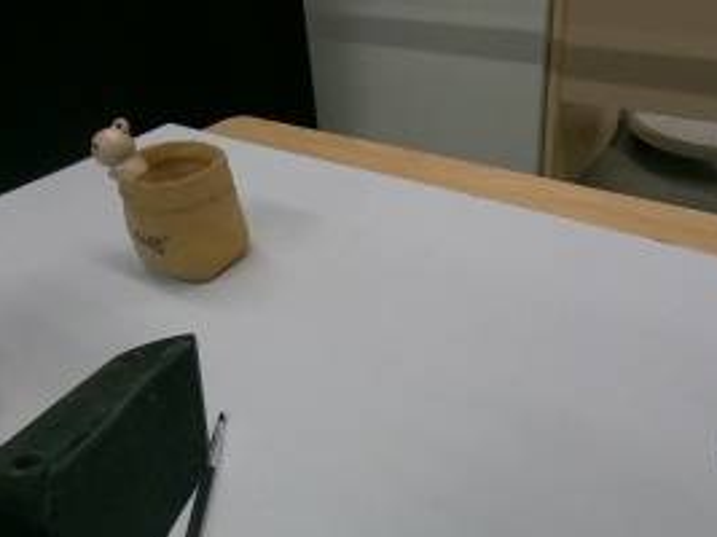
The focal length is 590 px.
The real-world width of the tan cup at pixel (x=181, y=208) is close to 7.8 centimetres.
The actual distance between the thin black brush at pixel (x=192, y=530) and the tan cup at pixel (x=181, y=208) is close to 21.3 centimetres.
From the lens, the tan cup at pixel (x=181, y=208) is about 37.8 centimetres away.
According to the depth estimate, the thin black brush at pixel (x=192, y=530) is 25.5 centimetres from the camera.
